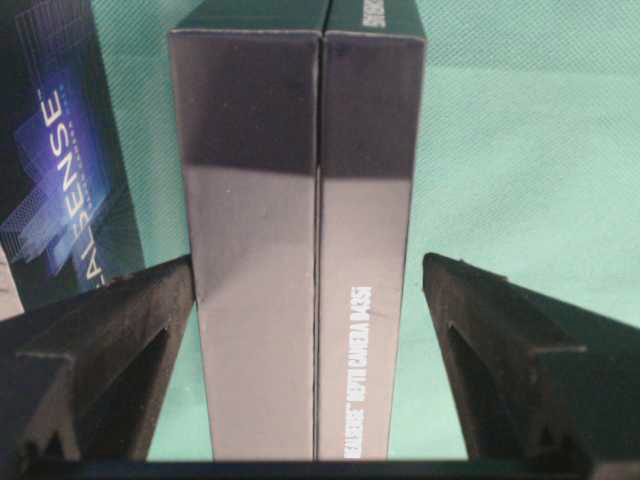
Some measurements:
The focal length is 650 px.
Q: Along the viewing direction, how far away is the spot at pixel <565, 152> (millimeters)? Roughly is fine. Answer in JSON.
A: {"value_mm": 234}
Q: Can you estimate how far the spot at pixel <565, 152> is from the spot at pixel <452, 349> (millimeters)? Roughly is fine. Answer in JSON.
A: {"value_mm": 130}
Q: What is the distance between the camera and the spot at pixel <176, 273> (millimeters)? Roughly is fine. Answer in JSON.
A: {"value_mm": 135}
